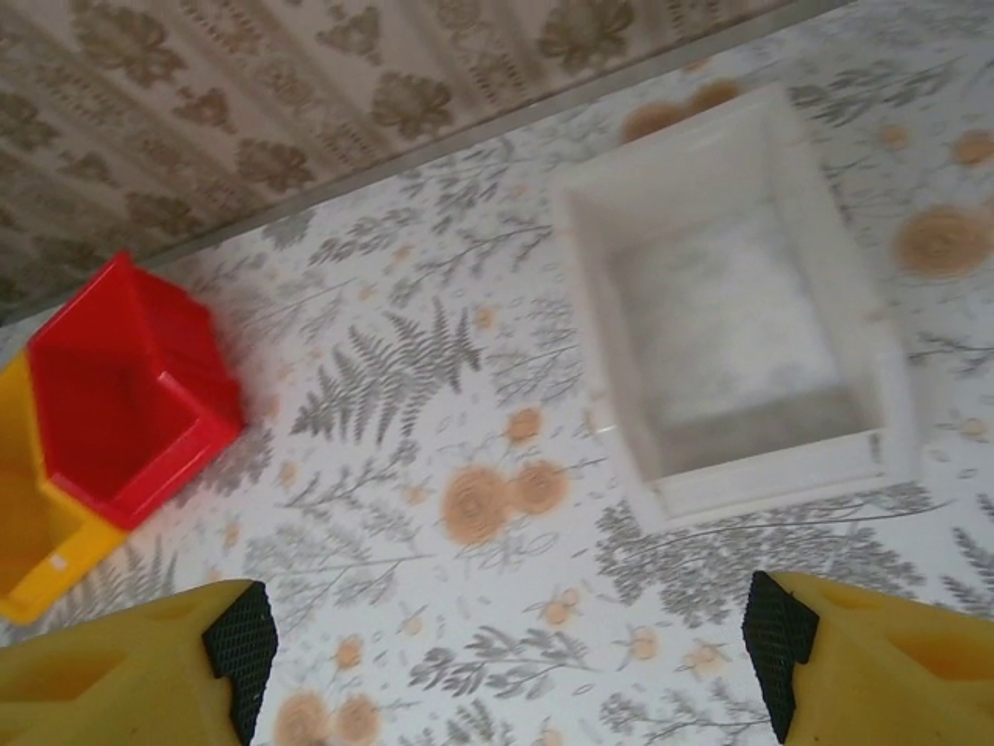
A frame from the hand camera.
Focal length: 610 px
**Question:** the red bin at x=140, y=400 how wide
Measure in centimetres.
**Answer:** About 16.8 cm

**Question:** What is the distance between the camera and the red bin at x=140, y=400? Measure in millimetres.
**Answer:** About 528 mm

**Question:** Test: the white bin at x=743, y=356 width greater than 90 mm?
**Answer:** Yes

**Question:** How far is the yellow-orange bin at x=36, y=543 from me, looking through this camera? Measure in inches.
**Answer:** About 20.1 in

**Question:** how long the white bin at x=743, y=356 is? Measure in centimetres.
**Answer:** About 18.6 cm

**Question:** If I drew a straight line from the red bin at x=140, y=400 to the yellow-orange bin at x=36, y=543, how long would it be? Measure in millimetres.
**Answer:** About 146 mm

